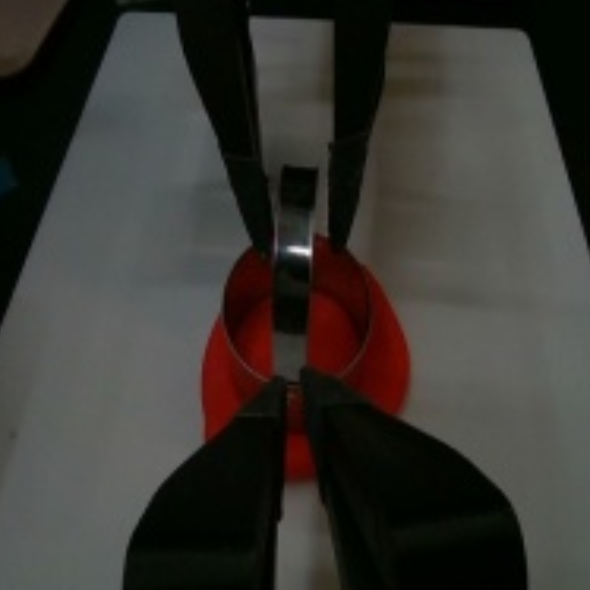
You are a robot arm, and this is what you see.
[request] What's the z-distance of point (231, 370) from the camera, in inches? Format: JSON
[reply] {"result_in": 7.2}
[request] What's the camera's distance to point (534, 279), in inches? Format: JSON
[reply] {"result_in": 8.9}
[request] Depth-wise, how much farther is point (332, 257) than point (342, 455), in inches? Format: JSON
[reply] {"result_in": 3.6}
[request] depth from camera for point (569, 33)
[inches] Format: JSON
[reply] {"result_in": 12.5}
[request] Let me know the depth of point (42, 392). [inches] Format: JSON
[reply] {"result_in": 7.8}
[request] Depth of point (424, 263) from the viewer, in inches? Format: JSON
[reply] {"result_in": 9.1}
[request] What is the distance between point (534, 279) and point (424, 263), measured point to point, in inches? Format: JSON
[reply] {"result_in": 2.0}
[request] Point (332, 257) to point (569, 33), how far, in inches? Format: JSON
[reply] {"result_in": 9.1}
